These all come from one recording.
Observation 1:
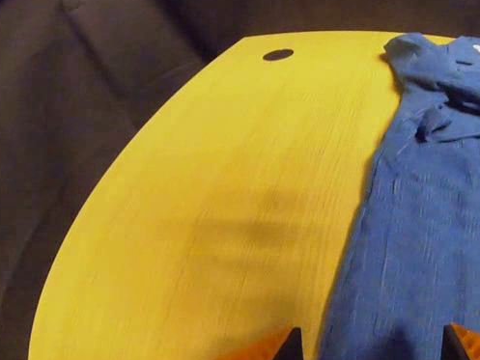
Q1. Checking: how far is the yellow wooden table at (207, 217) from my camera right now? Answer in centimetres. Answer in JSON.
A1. {"answer_cm": 26.6}

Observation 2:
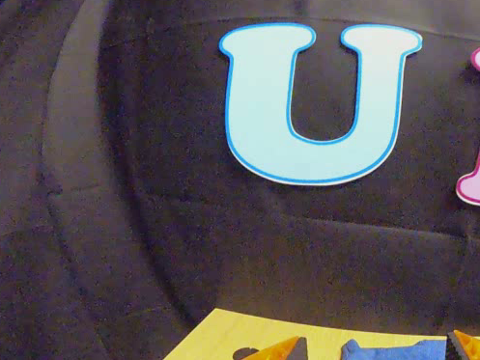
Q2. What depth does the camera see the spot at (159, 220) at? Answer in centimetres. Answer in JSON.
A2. {"answer_cm": 63.3}

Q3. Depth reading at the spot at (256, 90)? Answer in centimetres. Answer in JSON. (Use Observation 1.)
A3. {"answer_cm": 41.5}

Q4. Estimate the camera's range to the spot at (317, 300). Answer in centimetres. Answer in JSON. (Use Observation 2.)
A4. {"answer_cm": 51.5}

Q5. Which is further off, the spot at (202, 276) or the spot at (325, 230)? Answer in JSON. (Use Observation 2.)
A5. {"answer": "spot at (202, 276)"}

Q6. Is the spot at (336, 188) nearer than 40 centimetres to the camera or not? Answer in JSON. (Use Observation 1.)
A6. {"answer": true}

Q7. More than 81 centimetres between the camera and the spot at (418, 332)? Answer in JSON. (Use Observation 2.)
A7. {"answer": false}

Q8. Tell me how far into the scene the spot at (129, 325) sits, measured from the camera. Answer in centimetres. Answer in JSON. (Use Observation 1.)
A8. {"answer_cm": 22.0}

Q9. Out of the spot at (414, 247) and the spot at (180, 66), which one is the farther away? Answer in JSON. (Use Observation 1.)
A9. {"answer": "spot at (180, 66)"}

